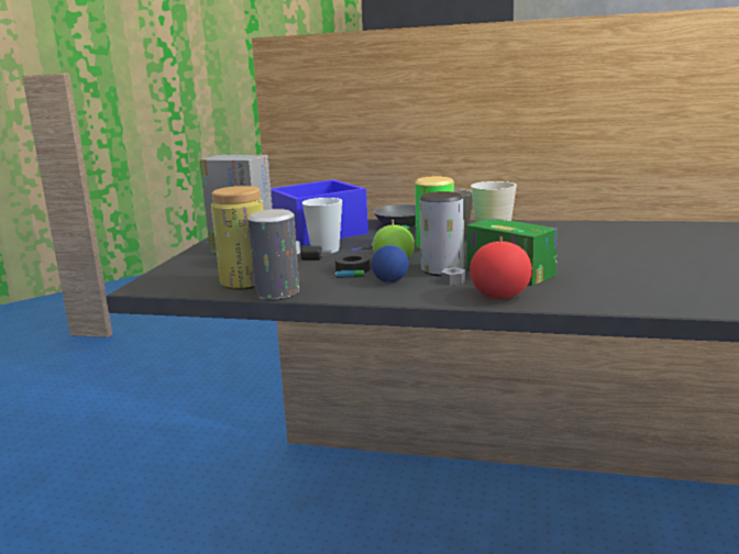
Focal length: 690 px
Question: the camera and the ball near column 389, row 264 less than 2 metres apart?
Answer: Yes

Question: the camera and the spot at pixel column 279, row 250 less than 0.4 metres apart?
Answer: No

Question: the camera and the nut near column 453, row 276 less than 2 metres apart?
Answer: Yes

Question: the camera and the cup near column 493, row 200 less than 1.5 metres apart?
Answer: Yes

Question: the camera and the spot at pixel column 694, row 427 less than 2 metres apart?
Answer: Yes

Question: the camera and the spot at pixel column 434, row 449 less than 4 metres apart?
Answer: Yes

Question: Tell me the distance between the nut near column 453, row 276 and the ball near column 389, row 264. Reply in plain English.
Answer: approx 0.10 metres

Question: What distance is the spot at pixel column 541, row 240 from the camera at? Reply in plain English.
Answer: The depth is 1.01 metres.

